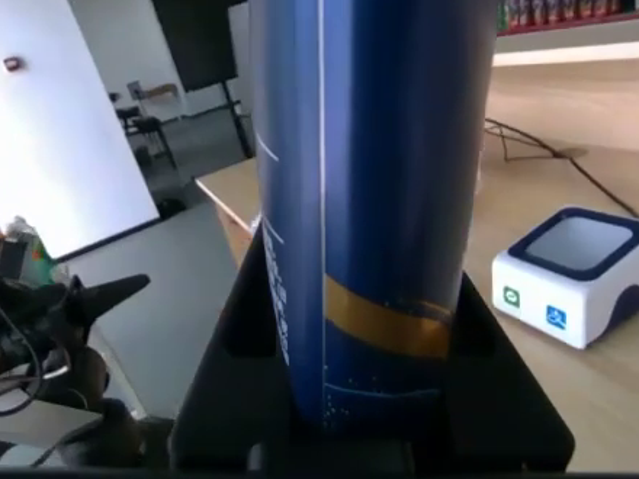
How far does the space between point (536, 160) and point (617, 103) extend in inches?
4.84

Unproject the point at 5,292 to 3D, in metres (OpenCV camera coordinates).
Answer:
(-0.311, 0.052, 0.460)

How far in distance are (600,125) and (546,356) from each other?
42.0 cm

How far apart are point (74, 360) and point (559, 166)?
2.136 ft

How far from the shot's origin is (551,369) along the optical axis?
1.208 feet

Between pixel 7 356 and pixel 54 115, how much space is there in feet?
9.317

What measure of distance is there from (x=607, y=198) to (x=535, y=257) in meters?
0.232

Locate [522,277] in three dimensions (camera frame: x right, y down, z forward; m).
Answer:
(0.167, 0.032, 0.394)

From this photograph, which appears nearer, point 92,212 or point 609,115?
point 609,115

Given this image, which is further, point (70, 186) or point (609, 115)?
point (70, 186)

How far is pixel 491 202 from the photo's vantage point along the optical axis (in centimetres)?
63.6

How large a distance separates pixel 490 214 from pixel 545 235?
195mm

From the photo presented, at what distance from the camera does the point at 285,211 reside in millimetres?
61

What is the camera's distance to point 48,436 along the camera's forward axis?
0.460 meters

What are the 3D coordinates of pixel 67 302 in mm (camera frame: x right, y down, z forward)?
(-258, 65, 480)

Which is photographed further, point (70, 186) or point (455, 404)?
point (70, 186)

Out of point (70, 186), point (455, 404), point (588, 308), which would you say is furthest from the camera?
point (70, 186)

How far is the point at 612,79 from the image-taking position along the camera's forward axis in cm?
60.2

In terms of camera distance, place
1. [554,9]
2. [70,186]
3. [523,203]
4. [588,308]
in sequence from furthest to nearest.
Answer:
[70,186] > [554,9] > [523,203] > [588,308]

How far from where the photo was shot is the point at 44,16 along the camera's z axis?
8.793ft

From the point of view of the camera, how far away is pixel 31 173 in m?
2.843

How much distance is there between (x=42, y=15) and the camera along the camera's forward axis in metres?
2.674

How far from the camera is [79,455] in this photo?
463 mm
